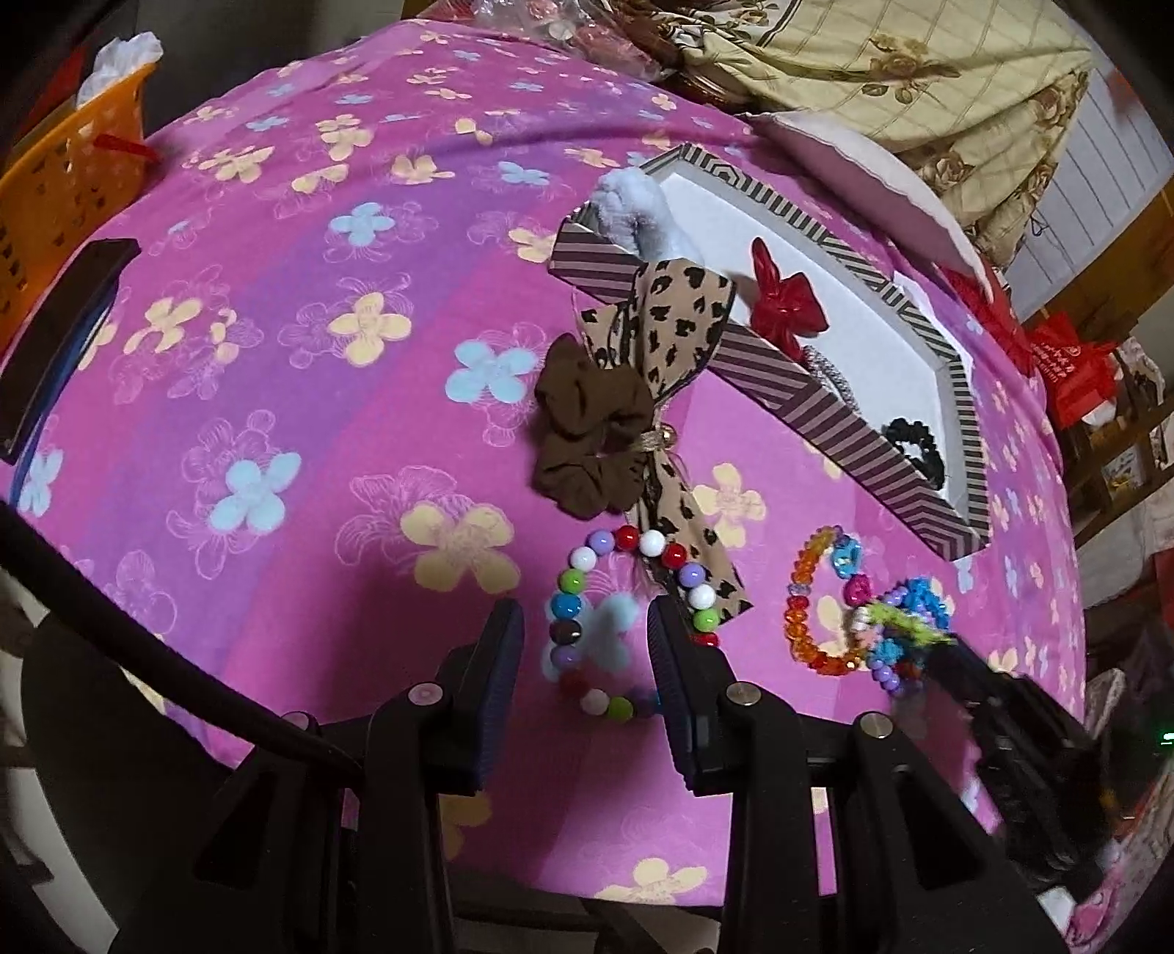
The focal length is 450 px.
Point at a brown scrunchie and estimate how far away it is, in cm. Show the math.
Position in the image: (588, 468)
Edges: (592, 517), (594, 363)
Apparent span = sqrt((594 - 592)**2 + (517 - 363)**2) = 154 px
True span ~ 5.6 cm
Depth = focal length * true span / apparent span = 450 * 5.6 / 154 = 16.4 cm
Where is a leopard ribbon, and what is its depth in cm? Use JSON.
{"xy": [670, 323], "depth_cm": 15.8}
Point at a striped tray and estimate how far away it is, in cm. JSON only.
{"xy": [585, 260], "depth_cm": 20.7}
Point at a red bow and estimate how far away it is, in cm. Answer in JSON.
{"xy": [789, 310], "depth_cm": 25.1}
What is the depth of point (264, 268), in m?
0.17
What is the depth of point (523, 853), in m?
0.12
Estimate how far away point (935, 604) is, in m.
0.22
